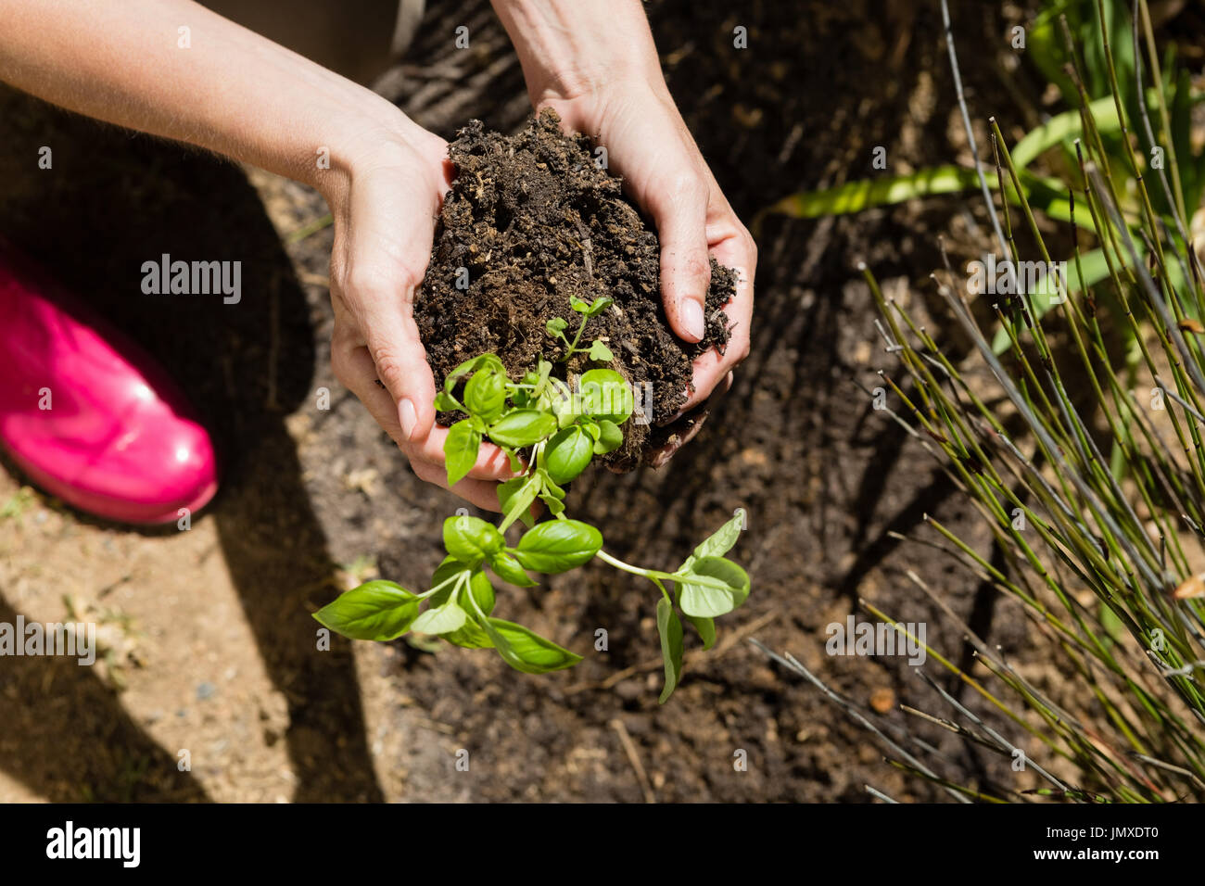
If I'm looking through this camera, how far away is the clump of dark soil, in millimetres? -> Around 373 mm
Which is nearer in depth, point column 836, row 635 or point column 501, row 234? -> Point column 501, row 234
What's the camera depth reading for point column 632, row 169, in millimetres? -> Around 403 mm
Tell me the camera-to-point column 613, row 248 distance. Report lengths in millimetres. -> Around 389 mm
